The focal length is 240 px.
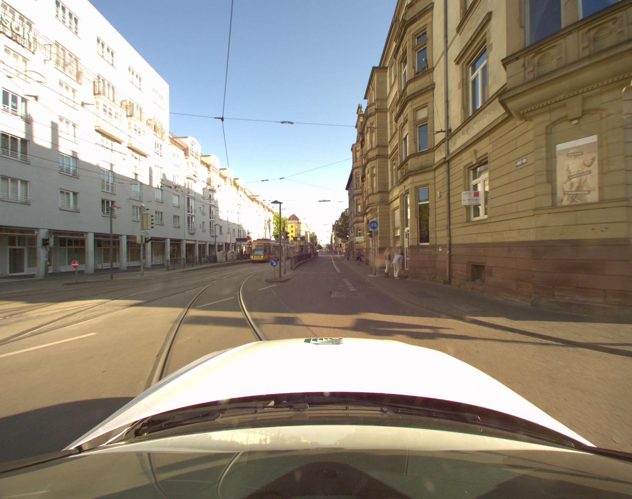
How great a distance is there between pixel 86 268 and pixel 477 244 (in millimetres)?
27957

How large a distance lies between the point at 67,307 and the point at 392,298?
27.7ft

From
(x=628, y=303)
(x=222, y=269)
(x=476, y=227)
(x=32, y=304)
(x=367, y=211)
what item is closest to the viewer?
(x=628, y=303)

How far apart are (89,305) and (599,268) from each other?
11.8 meters

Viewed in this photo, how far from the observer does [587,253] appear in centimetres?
535

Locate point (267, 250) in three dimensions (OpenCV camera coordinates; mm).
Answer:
(-7676, 341, 34150)

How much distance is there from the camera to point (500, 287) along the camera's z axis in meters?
7.30

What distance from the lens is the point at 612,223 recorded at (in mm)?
5142

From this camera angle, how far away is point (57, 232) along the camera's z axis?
20.3 meters

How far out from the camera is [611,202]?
514 centimetres

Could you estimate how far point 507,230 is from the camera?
718 cm

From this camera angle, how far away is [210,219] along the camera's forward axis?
41.0 meters

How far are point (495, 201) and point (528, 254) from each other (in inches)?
82.2

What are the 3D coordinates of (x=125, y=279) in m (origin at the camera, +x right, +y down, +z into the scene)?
(-9.84, 1.57, 11.93)

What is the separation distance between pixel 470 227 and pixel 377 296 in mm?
4634

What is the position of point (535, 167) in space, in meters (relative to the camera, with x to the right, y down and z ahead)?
(5.53, -2.04, 6.07)

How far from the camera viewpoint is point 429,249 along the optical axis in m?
11.6

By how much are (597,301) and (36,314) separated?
12071 millimetres

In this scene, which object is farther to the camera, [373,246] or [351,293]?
[373,246]

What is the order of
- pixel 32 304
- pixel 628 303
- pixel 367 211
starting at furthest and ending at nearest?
pixel 367 211 → pixel 32 304 → pixel 628 303

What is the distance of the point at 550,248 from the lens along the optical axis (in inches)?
229

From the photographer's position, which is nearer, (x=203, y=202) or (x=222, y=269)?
(x=222, y=269)

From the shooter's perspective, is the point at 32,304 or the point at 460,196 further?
the point at 460,196
